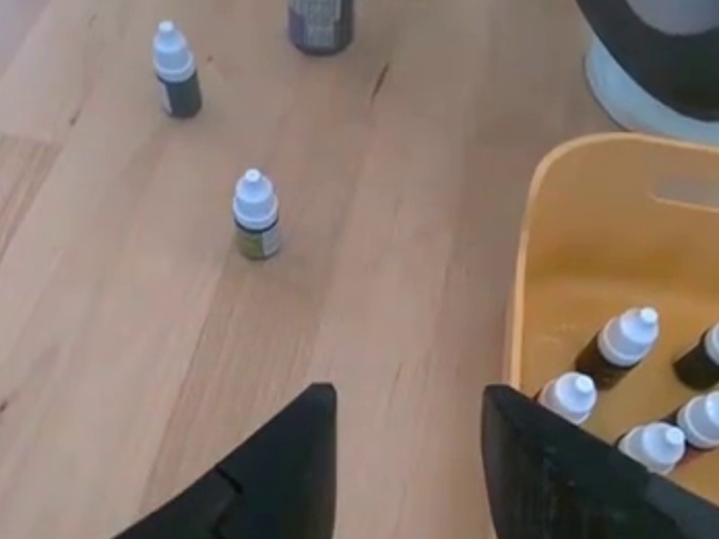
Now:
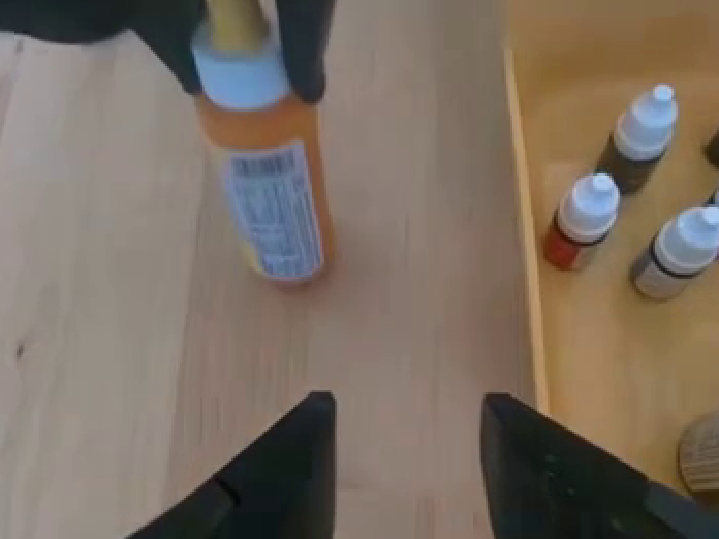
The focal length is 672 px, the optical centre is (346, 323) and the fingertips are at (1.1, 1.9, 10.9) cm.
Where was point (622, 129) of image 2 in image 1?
[607, 334]
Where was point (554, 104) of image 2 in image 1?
[555, 286]
